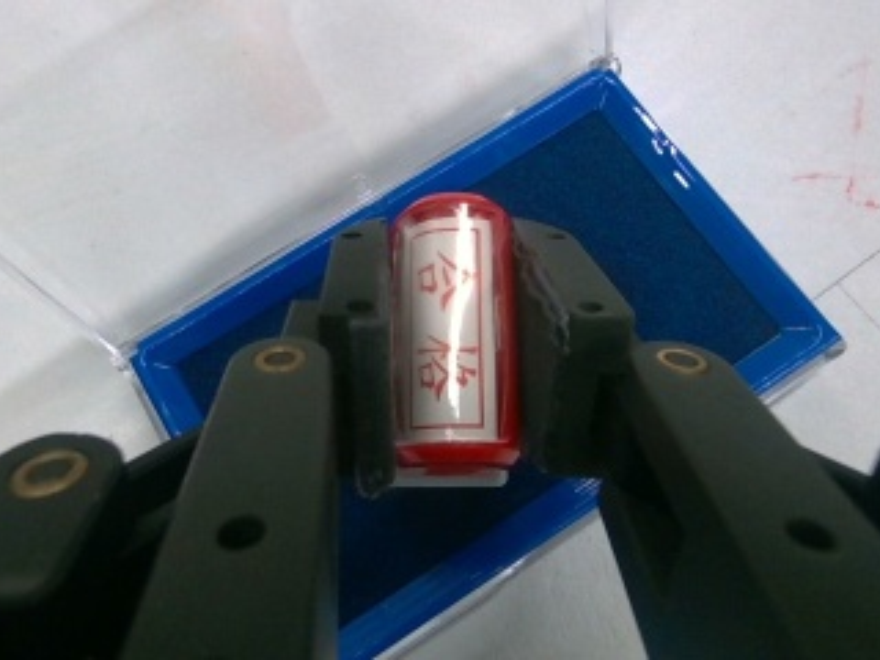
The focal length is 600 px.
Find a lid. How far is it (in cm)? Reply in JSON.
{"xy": [133, 138], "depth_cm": 16.7}
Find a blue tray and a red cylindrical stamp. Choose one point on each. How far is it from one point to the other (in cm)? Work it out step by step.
Blue tray: at (578, 166), depth ≈ 14.1 cm
Red cylindrical stamp: at (457, 405), depth ≈ 9.8 cm
Gap across the image ≈ 6.1 cm
Depth gap = 14.1 - 9.8 = 4.3 cm
Total distance = √(gap across the image² + depth gap²) = √(6.1² + 4.3²) = 7.5 cm
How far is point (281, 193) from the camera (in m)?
0.160
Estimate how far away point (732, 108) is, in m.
0.157
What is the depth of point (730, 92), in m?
0.159
